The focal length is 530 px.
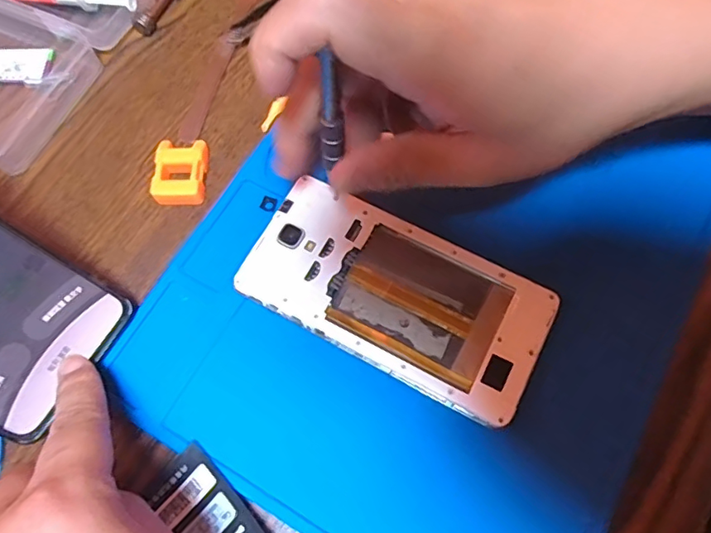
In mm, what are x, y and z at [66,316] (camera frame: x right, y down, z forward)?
(-130, 22, 238)

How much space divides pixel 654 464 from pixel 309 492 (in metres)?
0.150

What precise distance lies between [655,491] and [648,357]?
0.188 feet

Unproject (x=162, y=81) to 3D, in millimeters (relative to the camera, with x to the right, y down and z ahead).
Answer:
(-112, -108, 308)

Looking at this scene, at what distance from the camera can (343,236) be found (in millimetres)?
258

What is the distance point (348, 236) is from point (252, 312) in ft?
0.199

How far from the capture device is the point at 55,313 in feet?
0.771

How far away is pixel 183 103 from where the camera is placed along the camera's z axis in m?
0.302

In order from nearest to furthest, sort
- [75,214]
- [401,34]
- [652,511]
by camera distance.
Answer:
1. [401,34]
2. [652,511]
3. [75,214]

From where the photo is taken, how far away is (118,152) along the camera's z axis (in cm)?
29.1

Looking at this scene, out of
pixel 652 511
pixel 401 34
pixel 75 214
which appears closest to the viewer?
pixel 401 34

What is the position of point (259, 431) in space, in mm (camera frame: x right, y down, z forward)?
(-44, 76, 242)

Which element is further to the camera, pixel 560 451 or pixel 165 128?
pixel 165 128

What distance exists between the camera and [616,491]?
0.224 meters

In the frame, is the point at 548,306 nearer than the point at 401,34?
No

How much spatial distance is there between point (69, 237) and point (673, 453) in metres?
0.304

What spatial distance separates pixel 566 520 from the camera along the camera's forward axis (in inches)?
8.75

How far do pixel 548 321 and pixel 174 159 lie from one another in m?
0.203

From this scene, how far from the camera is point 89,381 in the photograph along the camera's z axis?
22.2 cm

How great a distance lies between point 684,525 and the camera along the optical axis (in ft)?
0.721

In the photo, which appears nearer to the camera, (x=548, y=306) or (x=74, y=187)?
(x=548, y=306)

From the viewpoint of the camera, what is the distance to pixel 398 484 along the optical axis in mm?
234

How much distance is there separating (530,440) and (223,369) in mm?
143
